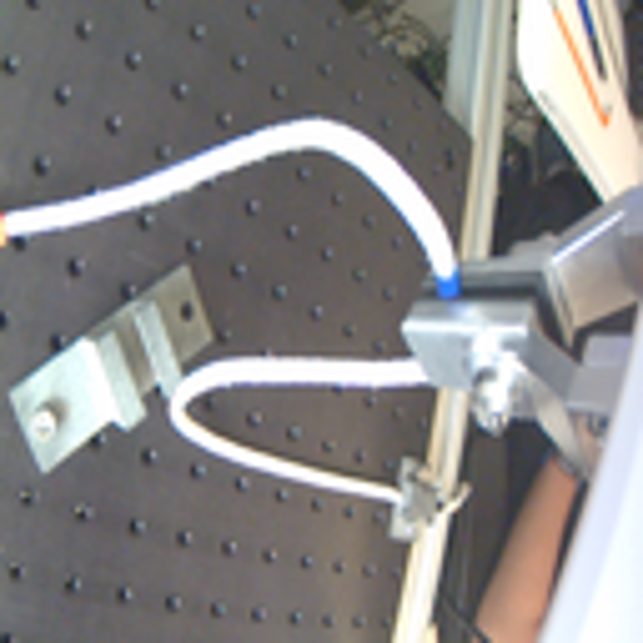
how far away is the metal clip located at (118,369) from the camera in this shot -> 0.191 m
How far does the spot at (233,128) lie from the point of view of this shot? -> 0.252 m
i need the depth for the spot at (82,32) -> 0.204 m
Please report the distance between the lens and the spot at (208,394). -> 0.247 m
